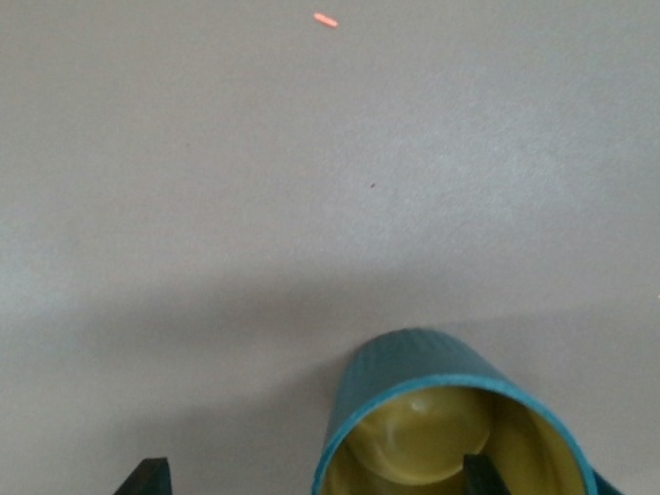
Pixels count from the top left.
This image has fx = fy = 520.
Query: Tell me the distance from the viewpoint to the spot at (390, 89). Report lengths in cm. Roughly is fine.
Result: 23 cm
Query: The spot at (209, 179) — depth? Report lengths in cm. Roughly is fine.
Result: 24 cm
Query: Distance between the spot at (390, 89) and the spot at (209, 179) please
Report lengths in cm. Roughly is fine.
Result: 9 cm
Query: Would you say the spot at (14, 81) sits under 20 cm away from the camera? True or false?
Result: false
Query: From the camera, how far is the spot at (252, 335)? Report lengths in cm. Roughly is fine.
Result: 24 cm
